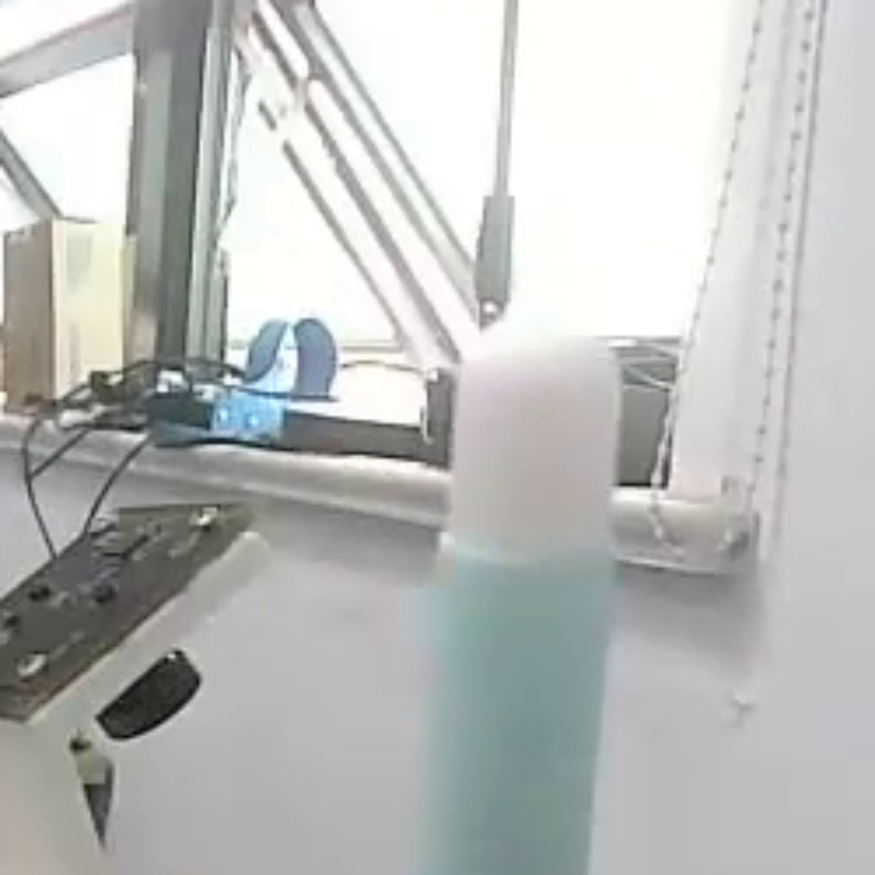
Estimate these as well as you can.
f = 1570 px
I want to know how far the white cap near <540, 390> is from the camera. Report lengths in mm.
104 millimetres
How wide does the white cap near <540, 390> measure? Report lengths in mm.
11 millimetres
